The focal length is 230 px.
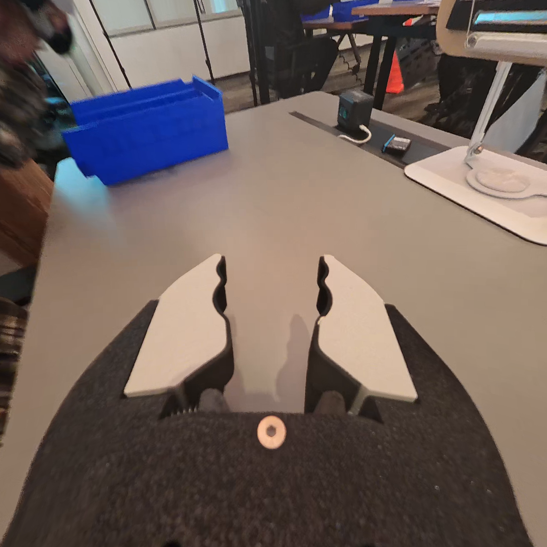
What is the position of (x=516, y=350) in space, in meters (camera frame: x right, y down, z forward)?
(0.210, 0.067, 0.198)

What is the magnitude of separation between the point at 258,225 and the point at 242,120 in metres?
0.451

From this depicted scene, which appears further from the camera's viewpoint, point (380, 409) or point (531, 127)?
point (531, 127)

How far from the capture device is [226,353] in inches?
2.77

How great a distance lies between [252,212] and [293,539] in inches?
13.91

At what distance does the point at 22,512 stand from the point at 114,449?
0.048ft

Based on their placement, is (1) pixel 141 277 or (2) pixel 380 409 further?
(1) pixel 141 277

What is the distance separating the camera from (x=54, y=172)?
1.880 metres

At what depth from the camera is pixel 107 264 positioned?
0.314 metres

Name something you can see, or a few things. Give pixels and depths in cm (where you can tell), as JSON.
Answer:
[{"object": "blue box", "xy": [148, 133], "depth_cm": 42.1}, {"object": "table", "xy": [281, 207], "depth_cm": 36.1}, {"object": "dark cable channel", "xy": [385, 139]}]

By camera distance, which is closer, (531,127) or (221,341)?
(221,341)

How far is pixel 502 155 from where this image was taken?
0.387 meters

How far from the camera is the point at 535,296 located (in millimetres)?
228

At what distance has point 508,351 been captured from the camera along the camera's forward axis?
0.199 meters

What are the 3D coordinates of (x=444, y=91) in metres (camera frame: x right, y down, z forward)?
(1.448, -1.545, 1.946)

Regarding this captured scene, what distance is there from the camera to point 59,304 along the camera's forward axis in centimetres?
27.8

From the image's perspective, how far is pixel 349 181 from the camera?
1.281 ft

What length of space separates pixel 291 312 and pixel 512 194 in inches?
13.86
